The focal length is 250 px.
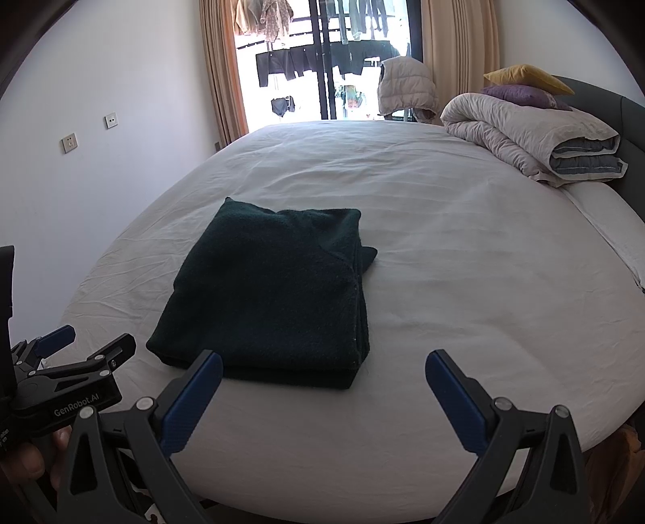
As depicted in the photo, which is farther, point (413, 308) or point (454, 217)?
point (454, 217)

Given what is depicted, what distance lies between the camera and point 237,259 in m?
0.283

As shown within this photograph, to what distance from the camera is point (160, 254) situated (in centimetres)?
41.1

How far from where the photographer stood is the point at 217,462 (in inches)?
6.60

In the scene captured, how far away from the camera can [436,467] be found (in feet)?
0.506

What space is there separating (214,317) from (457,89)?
2.740m

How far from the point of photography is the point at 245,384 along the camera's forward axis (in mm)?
229

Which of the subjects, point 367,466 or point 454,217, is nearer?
point 367,466

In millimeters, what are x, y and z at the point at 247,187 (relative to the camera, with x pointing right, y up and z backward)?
(-203, 246, -603)

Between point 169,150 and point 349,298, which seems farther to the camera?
point 169,150

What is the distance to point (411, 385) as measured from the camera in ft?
0.714

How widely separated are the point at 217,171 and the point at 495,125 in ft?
4.180

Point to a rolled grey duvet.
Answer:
(533, 137)

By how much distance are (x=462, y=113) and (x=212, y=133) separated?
224.2cm

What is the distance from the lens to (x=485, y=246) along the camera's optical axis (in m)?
0.368

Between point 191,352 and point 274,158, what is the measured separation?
0.761 metres

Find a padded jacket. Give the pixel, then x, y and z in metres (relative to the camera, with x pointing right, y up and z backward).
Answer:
(407, 86), at (0.747, 1.733, -1.619)

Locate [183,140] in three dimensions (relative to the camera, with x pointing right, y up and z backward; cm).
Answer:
(-122.4, 121.8, -163.7)

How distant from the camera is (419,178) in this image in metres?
0.602
